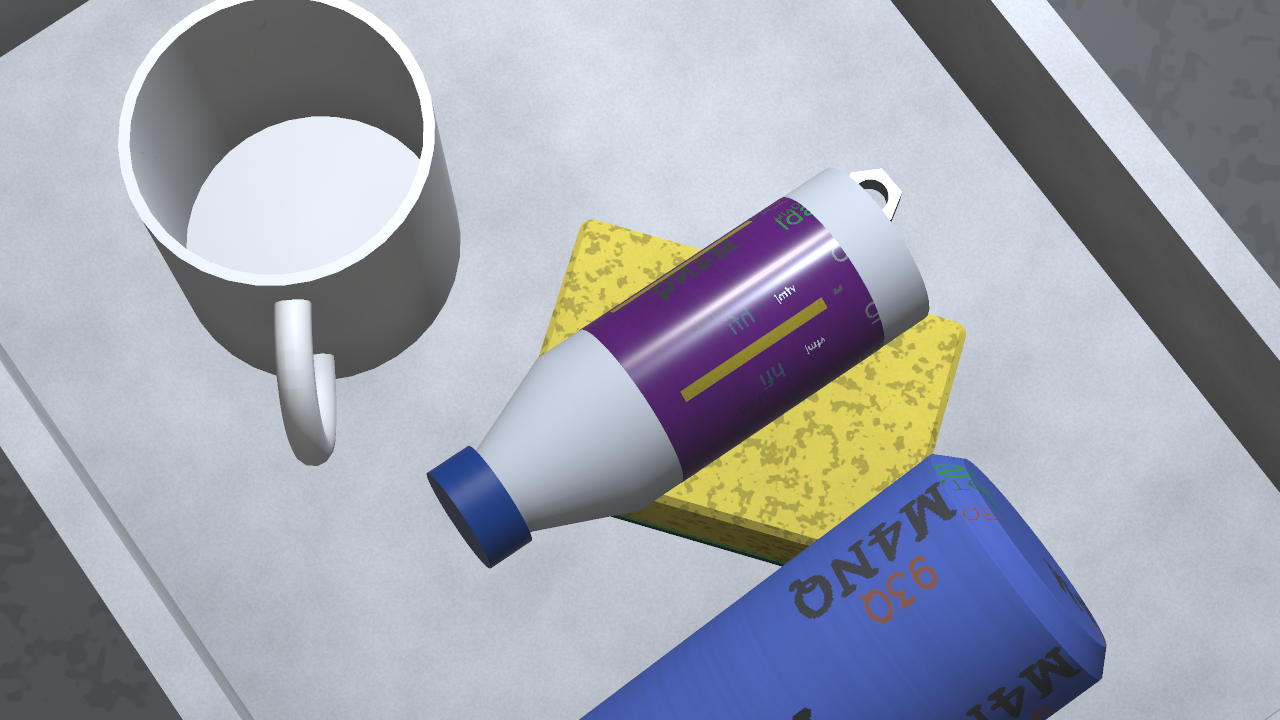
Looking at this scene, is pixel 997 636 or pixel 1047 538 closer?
pixel 997 636

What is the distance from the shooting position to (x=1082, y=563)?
0.807 m

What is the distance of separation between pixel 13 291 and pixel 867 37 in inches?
10.39

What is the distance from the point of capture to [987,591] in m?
0.695

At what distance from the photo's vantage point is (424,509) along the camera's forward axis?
813mm

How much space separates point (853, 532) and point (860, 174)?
0.147 metres

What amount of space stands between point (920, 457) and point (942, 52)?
0.444ft

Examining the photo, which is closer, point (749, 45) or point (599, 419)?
point (599, 419)

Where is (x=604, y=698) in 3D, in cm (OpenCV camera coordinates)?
(-1.0, 9.5, 79.8)

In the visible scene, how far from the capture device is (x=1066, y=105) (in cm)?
77.3

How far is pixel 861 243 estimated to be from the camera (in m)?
0.740

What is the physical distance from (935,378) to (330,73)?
0.192 m

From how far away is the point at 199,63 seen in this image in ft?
2.539

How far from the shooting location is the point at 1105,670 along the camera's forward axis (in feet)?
2.620

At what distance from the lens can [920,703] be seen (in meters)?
0.701

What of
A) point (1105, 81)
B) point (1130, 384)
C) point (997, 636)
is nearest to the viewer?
point (997, 636)

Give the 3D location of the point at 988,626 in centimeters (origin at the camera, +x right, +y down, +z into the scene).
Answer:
(8.6, 6.5, 69.6)
